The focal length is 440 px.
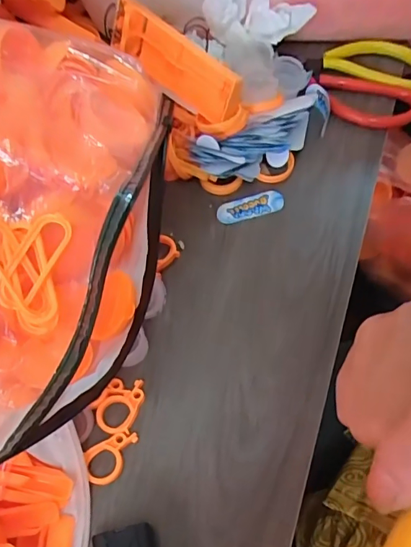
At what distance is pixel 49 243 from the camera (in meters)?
0.238

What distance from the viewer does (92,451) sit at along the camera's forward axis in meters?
0.245

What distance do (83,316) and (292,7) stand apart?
0.303 metres

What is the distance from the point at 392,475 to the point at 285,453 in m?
0.155

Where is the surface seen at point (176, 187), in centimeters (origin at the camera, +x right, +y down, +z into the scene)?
(-2.2, -5.8, 36.2)

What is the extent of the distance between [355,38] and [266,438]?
35.8 cm

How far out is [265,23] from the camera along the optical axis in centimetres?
40.6

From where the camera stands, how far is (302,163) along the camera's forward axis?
372mm

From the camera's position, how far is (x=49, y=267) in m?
0.234

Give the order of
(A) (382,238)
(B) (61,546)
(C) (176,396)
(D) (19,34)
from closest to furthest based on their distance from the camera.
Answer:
(B) (61,546) → (C) (176,396) → (D) (19,34) → (A) (382,238)

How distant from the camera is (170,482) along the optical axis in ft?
0.781

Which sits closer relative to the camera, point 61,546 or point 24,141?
point 61,546

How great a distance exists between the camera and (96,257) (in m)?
0.231

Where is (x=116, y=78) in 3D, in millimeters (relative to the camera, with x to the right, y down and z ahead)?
(-56, -113, 317)

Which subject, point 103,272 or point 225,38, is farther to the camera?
point 225,38

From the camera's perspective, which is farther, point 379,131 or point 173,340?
point 379,131

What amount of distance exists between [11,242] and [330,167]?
248 millimetres

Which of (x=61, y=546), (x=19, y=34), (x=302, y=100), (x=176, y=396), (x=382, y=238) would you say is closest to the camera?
(x=61, y=546)

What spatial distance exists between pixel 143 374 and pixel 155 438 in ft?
0.144

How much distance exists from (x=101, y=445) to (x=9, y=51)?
233 millimetres

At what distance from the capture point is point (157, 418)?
26.2 cm

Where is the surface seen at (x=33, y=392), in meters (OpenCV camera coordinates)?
(-0.094, 0.067, 0.232)

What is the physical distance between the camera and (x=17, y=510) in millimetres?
208
